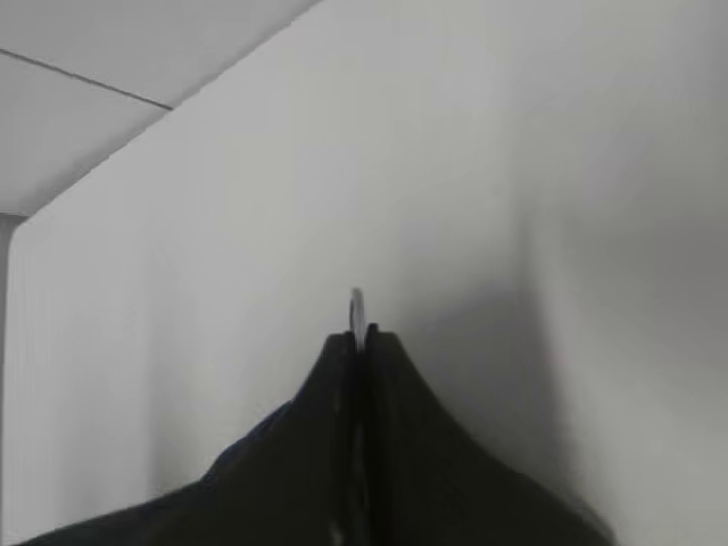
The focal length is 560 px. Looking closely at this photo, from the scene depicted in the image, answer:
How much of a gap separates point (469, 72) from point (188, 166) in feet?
0.784

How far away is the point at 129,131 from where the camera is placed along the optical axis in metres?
0.483

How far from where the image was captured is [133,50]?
38.1 cm

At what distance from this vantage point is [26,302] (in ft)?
1.979

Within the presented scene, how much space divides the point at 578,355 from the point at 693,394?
3.9cm

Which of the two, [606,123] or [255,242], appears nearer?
[606,123]

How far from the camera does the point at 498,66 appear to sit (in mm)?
250

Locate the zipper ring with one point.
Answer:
(358, 308)

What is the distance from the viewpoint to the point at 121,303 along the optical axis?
0.461m

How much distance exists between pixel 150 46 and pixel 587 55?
0.286 meters

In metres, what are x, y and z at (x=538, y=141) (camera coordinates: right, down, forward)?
(0.072, -0.046, 0.233)

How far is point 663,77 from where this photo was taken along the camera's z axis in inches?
8.01

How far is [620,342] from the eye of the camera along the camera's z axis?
0.201 m

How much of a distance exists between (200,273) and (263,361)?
92 millimetres

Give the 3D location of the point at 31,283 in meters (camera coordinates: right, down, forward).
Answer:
(-0.358, 0.034, 0.601)

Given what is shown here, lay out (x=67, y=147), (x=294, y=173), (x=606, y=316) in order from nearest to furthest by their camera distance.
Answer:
(x=606, y=316)
(x=294, y=173)
(x=67, y=147)

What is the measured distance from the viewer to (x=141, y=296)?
439 millimetres

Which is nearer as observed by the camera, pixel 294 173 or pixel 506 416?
pixel 506 416
